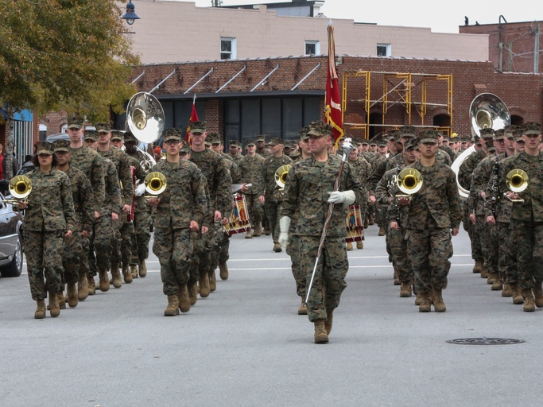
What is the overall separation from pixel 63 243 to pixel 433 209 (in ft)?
14.4

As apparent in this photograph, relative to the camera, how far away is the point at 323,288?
11.0 meters

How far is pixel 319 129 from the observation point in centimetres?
1109

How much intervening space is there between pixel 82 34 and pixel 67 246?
47.8 feet

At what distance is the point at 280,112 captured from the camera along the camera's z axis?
171 feet

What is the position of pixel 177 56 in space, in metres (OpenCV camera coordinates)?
(-5.17, -8.09, 64.51)

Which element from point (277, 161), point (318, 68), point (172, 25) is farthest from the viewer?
point (172, 25)

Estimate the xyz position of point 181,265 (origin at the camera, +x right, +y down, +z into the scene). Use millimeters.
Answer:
(-1017, 697, 13262)

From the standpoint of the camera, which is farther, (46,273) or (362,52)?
(362,52)

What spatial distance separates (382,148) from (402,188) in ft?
45.0

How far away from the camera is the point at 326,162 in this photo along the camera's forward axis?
1123 cm

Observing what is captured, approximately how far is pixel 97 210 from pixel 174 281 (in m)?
2.27

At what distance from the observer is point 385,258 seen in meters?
21.1

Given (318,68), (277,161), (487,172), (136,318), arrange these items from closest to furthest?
(136,318)
(487,172)
(277,161)
(318,68)

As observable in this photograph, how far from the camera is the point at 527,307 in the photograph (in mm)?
13170

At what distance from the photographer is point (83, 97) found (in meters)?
30.5

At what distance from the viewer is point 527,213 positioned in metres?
13.2

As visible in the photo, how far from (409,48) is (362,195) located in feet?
194

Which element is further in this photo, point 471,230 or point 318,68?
point 318,68

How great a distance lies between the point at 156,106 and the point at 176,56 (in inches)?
1662

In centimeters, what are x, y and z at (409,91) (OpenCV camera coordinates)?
(611, -493, 5161)

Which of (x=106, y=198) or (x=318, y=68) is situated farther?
(x=318, y=68)

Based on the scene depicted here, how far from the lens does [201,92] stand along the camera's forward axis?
5359cm
